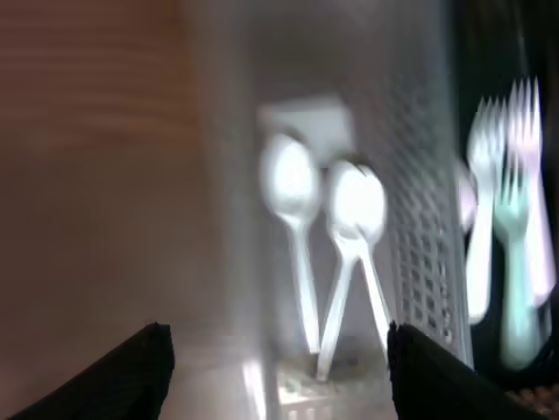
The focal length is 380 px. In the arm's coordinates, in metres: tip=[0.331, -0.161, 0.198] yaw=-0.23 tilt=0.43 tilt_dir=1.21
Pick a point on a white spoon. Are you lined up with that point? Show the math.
White spoon: pixel (289, 173)
Where the gripper would land: (257, 245)
Error right in the image ≈ 0.024 m
Error up in the image ≈ 0.057 m
Image right, in the arm's axes = (cos(yaw), sin(yaw)) = (cos(-0.23), sin(-0.23)) = (0.974, -0.228)
Image up, in the arm's axes = (-sin(yaw), cos(yaw)) = (0.228, 0.974)
Move = error right * image right + error up * image up = 0.024 * (0.974, -0.228) + 0.057 * (0.228, 0.974) = (0.036, 0.050) m
Target = tip + move = (0.331, -0.161) + (0.036, 0.050) = (0.367, -0.111) m
Distance to move = sqrt(0.036^2 + 0.050^2) = 0.062 m
Lined up (within 0.02 m)? 0.062 >= 0.02, so no
